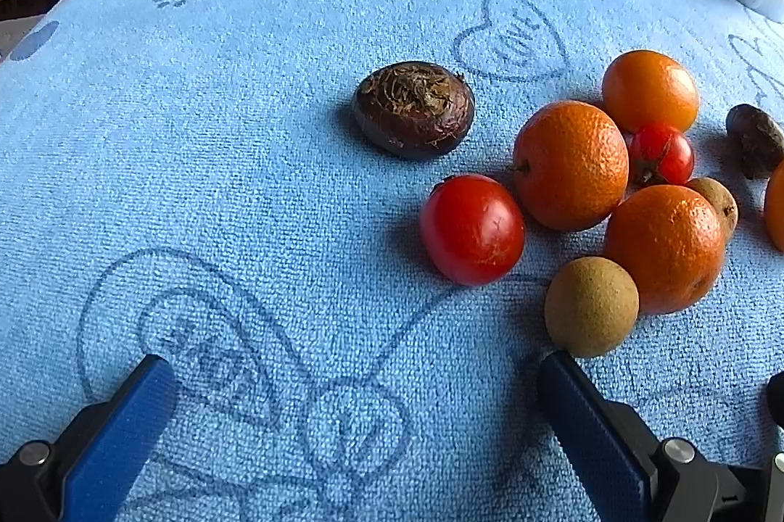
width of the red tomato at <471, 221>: 3cm.
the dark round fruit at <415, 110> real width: 4cm.
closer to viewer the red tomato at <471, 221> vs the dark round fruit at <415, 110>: The red tomato.
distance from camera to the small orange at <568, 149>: 11cm.
